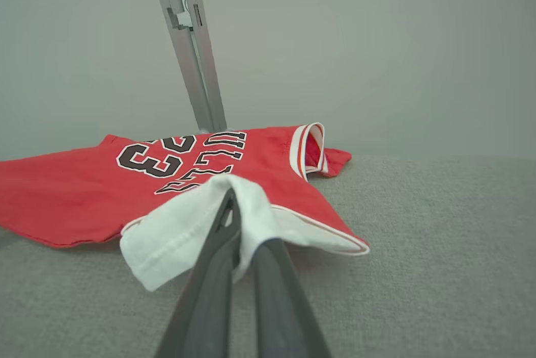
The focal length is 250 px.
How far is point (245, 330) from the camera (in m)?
0.167
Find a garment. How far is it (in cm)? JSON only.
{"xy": [61, 205], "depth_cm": 25.0}
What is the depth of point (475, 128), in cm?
47.3
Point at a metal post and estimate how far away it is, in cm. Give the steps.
Location: (193, 62)
Edge pixels: (178, 63), (213, 56)
Span in pixels = sqrt((213 - 178)^2 + (63 - 56)^2) = 36 px
Physical span ≈ 7.6 cm
Depth = focal length * physical span / span in pixels = 250 * 7.6 / 36 = 52.8 cm
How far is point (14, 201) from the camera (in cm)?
24.5
